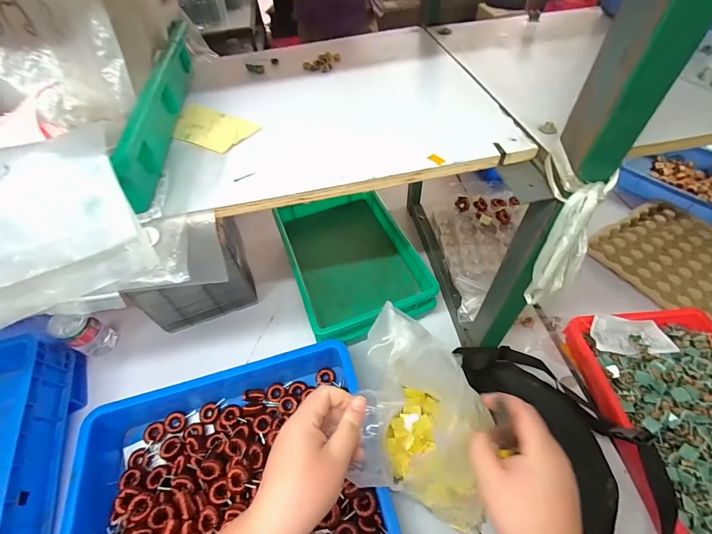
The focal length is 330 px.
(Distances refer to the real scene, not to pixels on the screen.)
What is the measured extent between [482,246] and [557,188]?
47.5cm

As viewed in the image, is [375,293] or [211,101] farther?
[375,293]

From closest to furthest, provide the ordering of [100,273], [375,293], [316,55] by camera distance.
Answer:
[100,273], [316,55], [375,293]

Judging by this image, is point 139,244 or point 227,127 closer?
point 139,244

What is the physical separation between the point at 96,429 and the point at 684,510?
0.871 metres

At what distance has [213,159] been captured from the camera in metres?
0.359

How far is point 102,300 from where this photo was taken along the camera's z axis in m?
0.285

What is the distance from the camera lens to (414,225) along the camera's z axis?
2.921 feet

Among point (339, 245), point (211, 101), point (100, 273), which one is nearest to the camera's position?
point (100, 273)

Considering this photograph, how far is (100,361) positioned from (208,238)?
617mm

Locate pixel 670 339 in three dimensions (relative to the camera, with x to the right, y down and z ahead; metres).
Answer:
(0.560, 0.130, 0.587)

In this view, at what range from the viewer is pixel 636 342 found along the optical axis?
0.578m

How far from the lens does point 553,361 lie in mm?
625

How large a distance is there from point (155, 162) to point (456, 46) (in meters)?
0.493

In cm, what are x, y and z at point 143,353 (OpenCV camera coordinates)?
(-43.6, 17.8, 67.9)

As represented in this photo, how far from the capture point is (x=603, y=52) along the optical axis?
0.820 ft

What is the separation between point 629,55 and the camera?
0.754 ft

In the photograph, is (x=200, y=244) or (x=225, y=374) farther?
(x=225, y=374)

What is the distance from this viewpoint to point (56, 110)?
1.148 ft

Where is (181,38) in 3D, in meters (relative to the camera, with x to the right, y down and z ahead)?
(-0.243, -0.318, 0.458)

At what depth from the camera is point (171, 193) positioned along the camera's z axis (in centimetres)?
32.7

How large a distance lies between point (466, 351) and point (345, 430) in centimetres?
32.8

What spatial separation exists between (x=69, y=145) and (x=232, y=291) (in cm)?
48.3
